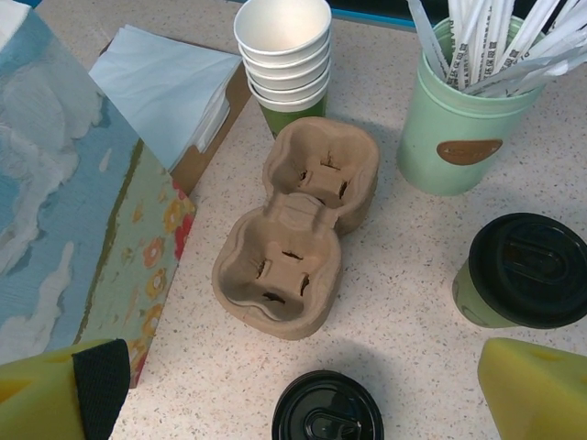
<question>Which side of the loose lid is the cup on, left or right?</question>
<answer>Right.</answer>
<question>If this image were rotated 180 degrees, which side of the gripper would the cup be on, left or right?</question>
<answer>Left.</answer>
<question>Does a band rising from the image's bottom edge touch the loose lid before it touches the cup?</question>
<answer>Yes.</answer>
